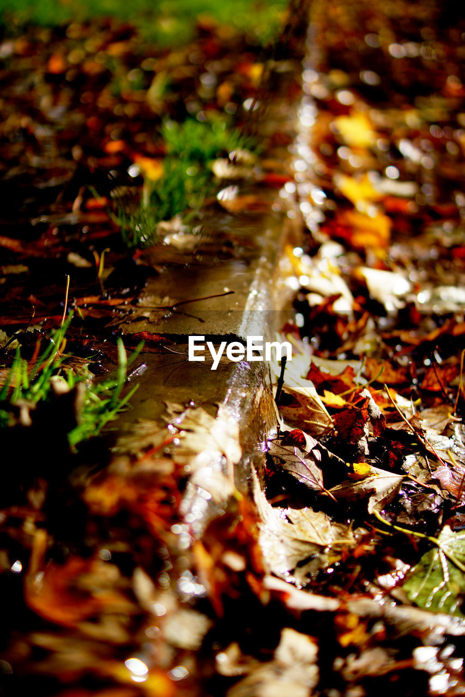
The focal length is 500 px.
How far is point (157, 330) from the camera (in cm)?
51.0
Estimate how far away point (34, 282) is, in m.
0.569
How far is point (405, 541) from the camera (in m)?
0.425
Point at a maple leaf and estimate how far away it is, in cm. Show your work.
Pixel: (370, 488)
Edges: (330, 493), (402, 483)
Span in the image = √((402 - 330)² + (493 - 483)²) = 73 px
True span ≈ 6.4 cm
Distance = focal length × true span / span in the image = 500 × 6.4 / 73 = 43.8 cm
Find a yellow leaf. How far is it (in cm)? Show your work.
Pixel: (367, 228)
Edges: (338, 218), (389, 237)
Span in the image = √((389 - 338)² + (237 - 218)²) = 54 px
True span ≈ 9.4 cm
Distance = focal length × true span / span in the image = 500 × 9.4 / 54 = 87.0 cm
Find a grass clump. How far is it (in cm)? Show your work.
Pixel: (180, 176)
Edges: (127, 244), (223, 121)
Span in the image = √((223 - 127)² + (244 - 121)²) = 156 px
True span ≈ 22.2 cm
Distance = focal length × true span / span in the image = 500 × 22.2 / 156 = 71.2 cm
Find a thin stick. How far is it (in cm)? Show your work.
Pixel: (414, 430)
Edges: (384, 385), (445, 466)
Span in the image = √((445 - 384)² + (466 - 385)²) = 101 px
True span ≈ 10.1 cm
Distance = focal length × true span / span in the image = 500 × 10.1 / 101 = 50.0 cm
